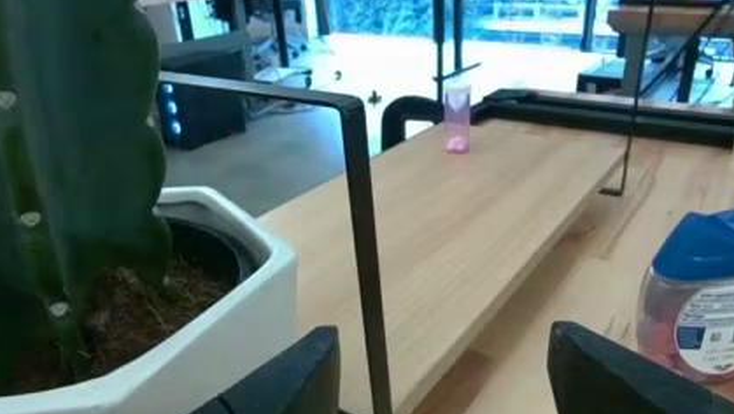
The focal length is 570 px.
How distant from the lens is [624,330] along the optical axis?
34.8 cm

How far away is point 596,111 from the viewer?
0.754m

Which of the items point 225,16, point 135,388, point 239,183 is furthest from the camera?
point 225,16

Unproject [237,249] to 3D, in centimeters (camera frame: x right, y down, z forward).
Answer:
(-4.3, 1.5, 19.3)

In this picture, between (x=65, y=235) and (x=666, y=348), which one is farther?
(x=666, y=348)

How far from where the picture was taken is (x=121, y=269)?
0.171 m

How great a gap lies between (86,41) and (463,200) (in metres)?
0.326

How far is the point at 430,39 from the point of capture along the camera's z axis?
4.343m

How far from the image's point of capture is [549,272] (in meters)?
0.419

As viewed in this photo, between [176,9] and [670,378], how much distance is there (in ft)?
13.174

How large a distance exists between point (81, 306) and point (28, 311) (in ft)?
0.046

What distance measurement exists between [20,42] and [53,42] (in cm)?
1.5

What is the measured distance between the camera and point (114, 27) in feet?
0.477

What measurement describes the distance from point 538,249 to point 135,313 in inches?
10.34

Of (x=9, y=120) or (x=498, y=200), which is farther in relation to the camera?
(x=498, y=200)

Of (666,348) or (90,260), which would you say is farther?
(666,348)

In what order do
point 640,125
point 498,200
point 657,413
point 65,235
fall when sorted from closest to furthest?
point 657,413 → point 65,235 → point 498,200 → point 640,125

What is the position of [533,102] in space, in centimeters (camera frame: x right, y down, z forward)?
(24.0, -14.9, 82.0)

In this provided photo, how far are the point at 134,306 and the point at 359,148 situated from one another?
8.3 centimetres

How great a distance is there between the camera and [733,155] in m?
0.616

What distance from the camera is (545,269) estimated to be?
16.70 inches

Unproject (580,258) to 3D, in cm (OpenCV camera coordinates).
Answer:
(16.7, 4.1, 43.5)

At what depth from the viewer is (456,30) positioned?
413.6cm
